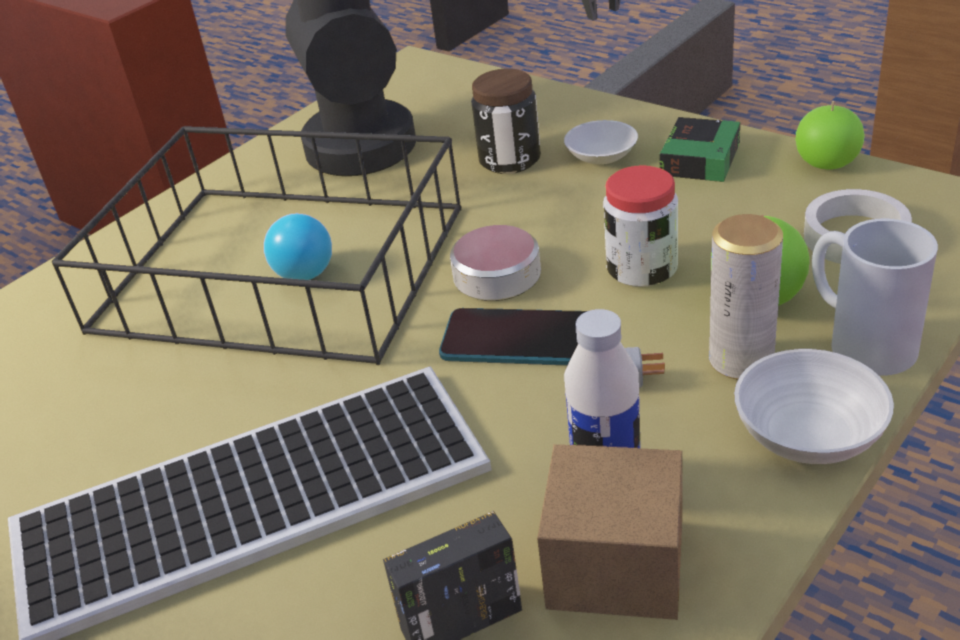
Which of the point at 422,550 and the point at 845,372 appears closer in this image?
the point at 422,550

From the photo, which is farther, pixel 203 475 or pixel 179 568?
pixel 203 475

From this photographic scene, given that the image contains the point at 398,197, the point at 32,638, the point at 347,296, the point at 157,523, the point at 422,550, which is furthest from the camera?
the point at 398,197

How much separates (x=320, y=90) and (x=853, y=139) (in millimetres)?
558

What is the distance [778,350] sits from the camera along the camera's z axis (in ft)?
3.02

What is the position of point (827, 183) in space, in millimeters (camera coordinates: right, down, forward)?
(358, -141, 1115)

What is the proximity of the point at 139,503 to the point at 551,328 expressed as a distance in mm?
376

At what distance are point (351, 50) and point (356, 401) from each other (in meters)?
0.44

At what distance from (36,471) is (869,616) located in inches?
49.32

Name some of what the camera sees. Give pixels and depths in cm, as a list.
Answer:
- box (700, 148): 114.4 cm
- bowl (601, 141): 122.5 cm

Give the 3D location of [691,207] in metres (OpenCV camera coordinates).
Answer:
(0.216, -0.115, 1.108)

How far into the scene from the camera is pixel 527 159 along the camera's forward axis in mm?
1190

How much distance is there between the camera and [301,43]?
115.6 centimetres

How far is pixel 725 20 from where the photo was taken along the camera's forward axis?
9.396 ft

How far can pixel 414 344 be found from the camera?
98.3 cm

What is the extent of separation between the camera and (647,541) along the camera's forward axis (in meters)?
0.68

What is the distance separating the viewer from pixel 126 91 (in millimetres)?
2256

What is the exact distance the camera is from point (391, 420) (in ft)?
2.89
